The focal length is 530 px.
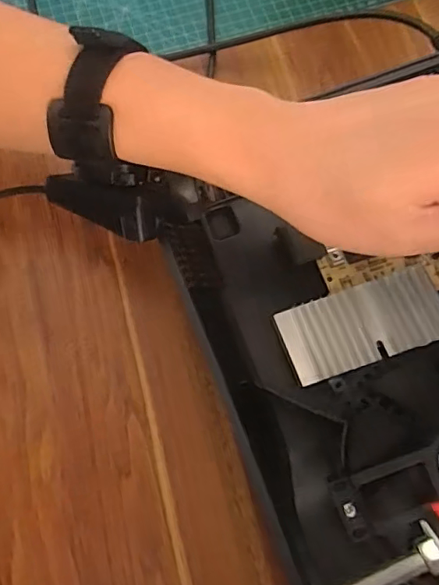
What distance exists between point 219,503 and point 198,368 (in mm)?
80

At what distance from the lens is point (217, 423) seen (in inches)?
13.70

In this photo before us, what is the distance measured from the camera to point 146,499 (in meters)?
0.332

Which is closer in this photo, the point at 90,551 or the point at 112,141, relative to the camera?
the point at 112,141

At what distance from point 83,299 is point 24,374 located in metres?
0.062

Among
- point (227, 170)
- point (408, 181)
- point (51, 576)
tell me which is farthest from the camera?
point (51, 576)

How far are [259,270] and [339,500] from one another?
140mm

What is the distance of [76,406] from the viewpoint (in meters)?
0.342

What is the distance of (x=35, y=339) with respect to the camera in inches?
13.79

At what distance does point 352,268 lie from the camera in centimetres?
35.1

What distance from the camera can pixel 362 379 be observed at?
342 millimetres

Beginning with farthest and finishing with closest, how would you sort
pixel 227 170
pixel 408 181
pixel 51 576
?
pixel 51 576 → pixel 227 170 → pixel 408 181

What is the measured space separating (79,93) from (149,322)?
164mm

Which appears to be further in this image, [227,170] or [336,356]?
[336,356]

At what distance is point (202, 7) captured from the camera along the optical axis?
0.426 m

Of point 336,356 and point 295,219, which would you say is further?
point 336,356

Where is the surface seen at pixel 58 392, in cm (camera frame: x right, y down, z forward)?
(-10.6, 6.3, 34.3)

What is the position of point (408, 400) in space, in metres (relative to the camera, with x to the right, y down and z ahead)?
(0.106, 0.059, 0.331)

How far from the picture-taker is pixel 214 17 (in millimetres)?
426

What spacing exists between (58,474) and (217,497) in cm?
9.8

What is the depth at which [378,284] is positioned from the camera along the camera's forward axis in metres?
0.337

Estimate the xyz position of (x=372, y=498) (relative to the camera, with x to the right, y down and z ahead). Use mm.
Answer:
(79, 108, 312)

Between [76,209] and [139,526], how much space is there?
7.55 inches
